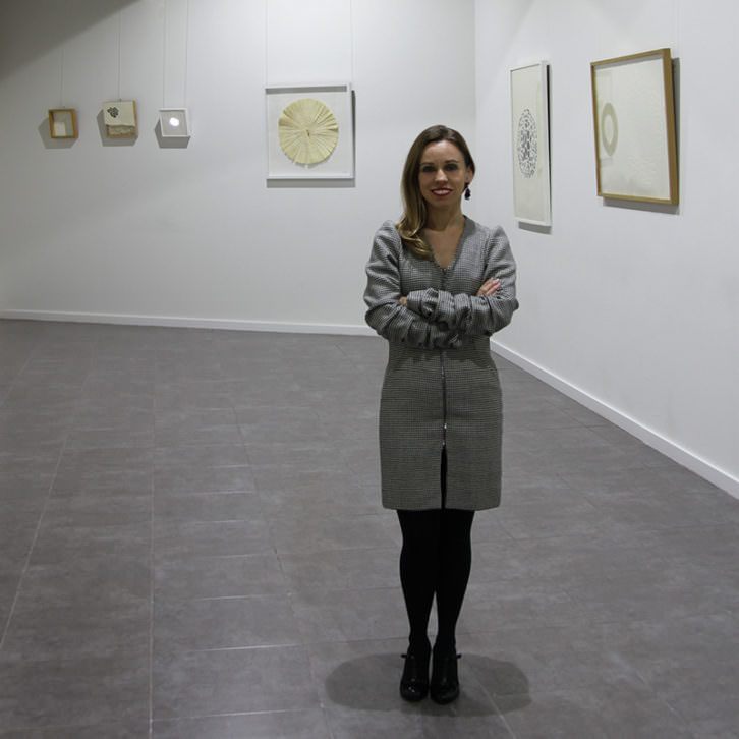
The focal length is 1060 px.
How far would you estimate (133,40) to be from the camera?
9672 mm

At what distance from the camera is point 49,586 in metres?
3.88

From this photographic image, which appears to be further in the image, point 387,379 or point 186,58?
point 186,58

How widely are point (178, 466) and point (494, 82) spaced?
4.58m

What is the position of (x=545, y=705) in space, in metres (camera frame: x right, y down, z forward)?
(0.50, 0.96, 3.01)

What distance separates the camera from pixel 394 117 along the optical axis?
9258mm

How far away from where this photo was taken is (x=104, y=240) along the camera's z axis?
10094mm

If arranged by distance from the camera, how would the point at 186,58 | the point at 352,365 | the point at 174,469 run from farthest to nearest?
the point at 186,58 > the point at 352,365 > the point at 174,469

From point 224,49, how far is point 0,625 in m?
7.01

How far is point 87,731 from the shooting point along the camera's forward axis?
9.45ft

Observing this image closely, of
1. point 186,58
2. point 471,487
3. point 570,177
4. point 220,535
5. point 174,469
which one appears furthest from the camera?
point 186,58

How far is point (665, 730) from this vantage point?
287cm

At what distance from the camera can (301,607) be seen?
12.2 ft

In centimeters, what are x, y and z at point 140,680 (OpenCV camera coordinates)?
(-69, 93, 317)

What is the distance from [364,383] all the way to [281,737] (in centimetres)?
469

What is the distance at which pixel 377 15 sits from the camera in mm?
9180

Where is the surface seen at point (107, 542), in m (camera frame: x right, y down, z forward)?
(-1.08, 0.71, 4.35)

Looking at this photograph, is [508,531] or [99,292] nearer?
[508,531]

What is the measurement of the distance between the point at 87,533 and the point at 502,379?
3892 mm

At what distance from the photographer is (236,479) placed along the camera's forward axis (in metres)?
5.21

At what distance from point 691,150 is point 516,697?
3085mm

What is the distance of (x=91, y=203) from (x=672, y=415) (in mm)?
6484
